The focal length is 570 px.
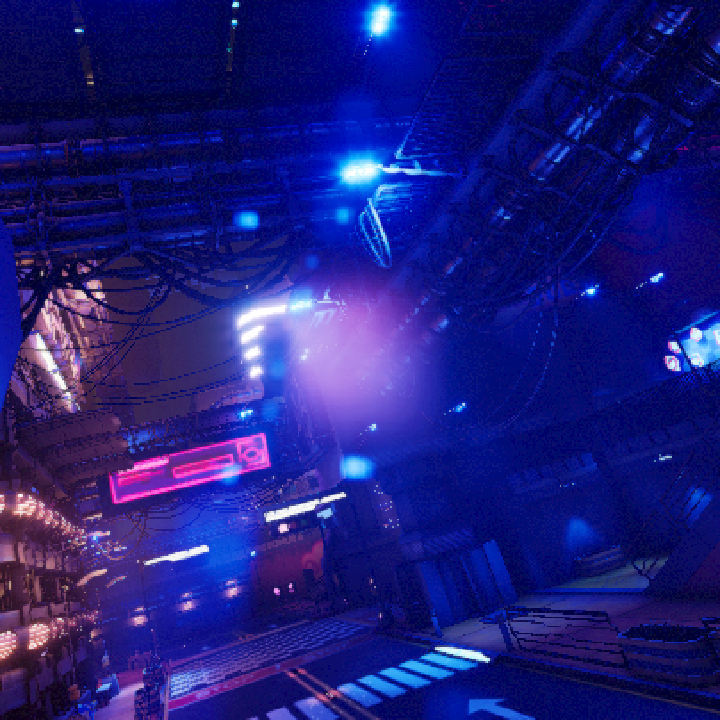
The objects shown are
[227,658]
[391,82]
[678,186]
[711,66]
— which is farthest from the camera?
[227,658]

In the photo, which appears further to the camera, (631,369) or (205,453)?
(205,453)

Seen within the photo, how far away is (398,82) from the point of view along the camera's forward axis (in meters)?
20.5

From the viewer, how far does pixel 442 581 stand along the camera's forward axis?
2691cm

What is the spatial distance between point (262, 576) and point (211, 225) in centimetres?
5601

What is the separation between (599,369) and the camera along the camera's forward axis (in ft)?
110

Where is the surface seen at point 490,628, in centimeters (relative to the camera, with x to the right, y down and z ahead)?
(486, 1027, 2352)

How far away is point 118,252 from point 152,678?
23.2m

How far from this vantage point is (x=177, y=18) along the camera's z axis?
15.1 meters

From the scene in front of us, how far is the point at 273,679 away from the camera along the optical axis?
85.1 ft

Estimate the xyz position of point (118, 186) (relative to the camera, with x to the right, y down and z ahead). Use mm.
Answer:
(-7369, -5301, 16260)

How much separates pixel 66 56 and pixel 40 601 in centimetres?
2331

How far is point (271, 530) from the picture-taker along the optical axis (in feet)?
99.5

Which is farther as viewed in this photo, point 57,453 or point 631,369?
point 631,369

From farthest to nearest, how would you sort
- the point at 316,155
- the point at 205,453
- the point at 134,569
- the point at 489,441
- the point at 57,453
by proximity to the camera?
the point at 134,569
the point at 205,453
the point at 489,441
the point at 57,453
the point at 316,155

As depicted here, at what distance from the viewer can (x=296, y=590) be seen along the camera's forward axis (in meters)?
64.6

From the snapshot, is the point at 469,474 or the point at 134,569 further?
the point at 134,569

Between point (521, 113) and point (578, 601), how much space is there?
63.0 ft

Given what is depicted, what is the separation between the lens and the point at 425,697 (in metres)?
17.6

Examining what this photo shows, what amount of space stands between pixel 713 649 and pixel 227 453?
3712 centimetres

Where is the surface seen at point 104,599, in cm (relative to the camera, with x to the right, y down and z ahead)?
(-2549, 2351, 5518)

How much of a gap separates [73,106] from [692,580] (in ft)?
80.9

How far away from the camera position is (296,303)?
66.8ft
